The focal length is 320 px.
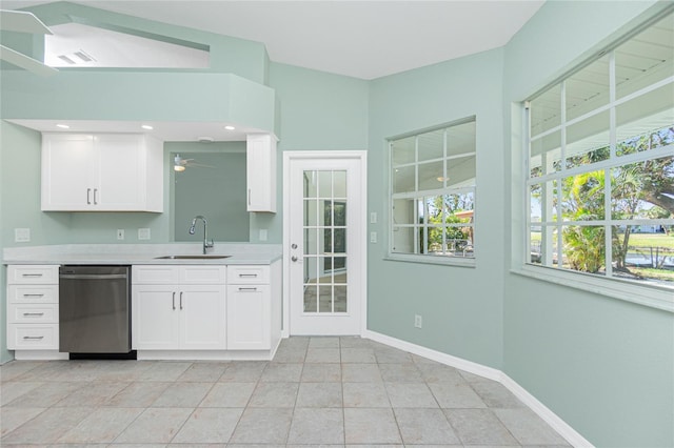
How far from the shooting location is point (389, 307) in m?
3.38

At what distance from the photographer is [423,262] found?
3.09m

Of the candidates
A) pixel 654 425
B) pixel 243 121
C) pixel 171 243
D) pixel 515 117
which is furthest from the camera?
pixel 171 243

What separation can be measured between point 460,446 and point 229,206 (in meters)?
2.97

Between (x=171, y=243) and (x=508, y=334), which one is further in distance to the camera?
(x=171, y=243)

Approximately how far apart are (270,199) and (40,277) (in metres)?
2.13

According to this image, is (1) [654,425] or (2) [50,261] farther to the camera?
(2) [50,261]

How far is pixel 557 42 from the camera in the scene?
6.68 feet

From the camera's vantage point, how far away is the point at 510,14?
230 centimetres

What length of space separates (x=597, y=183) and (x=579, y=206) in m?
0.18

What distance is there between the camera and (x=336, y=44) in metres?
3.04

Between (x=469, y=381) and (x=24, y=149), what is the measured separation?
14.6 feet

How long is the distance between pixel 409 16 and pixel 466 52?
61cm

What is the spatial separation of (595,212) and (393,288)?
1877 mm

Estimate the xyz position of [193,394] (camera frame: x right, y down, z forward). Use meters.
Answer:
(-1.04, 1.24, 2.34)

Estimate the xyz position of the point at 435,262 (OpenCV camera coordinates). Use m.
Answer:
(0.91, 0.36, 3.01)

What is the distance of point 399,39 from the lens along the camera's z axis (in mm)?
2797

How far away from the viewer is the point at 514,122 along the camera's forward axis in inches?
98.6

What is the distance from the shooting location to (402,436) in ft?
6.16

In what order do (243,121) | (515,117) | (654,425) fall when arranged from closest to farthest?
(654,425) → (515,117) → (243,121)

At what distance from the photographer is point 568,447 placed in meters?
1.81

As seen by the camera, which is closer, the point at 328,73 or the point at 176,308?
the point at 176,308

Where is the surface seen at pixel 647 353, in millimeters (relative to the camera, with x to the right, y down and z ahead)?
(1382, 580, 1447)
